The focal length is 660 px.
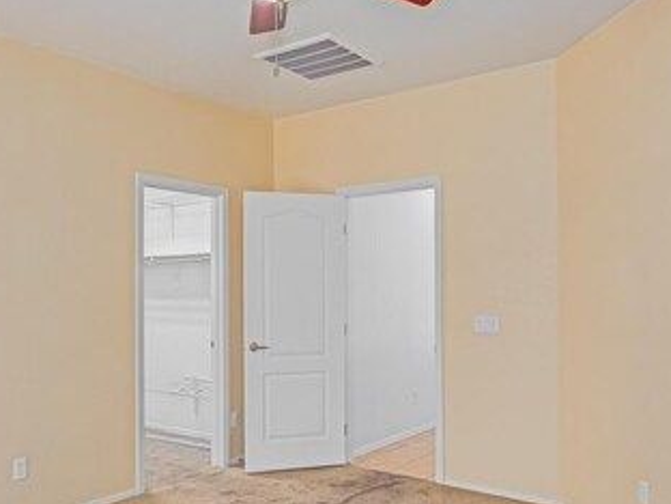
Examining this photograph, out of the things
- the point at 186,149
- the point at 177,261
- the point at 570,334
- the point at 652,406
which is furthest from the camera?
the point at 177,261

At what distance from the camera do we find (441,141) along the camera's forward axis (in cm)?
450

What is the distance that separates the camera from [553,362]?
158 inches

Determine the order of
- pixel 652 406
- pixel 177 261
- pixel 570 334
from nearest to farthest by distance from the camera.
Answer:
pixel 652 406 → pixel 570 334 → pixel 177 261

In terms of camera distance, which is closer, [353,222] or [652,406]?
[652,406]

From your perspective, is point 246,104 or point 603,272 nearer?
point 603,272

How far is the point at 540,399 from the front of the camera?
4.06 m

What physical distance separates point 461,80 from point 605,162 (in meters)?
1.24

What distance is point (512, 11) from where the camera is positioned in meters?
3.37

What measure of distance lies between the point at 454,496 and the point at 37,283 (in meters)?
2.82

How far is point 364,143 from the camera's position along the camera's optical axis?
489 centimetres

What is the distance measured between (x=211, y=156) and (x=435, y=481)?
2.77 m

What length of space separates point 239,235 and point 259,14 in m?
2.66

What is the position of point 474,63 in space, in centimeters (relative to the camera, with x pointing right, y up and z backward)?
(84, 114, -412)

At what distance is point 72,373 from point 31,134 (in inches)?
54.3

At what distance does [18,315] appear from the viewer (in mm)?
3559

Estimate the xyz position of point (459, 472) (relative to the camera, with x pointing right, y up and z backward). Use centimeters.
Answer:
(81, -146, -435)

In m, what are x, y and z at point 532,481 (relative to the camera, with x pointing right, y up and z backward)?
(1.21, -1.41, -4.07)

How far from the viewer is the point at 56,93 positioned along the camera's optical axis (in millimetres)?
3813

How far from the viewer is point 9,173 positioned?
3.56 m

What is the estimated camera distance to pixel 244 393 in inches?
194

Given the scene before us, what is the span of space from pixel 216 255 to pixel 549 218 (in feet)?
7.72

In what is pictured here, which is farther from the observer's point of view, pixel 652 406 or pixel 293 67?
pixel 293 67
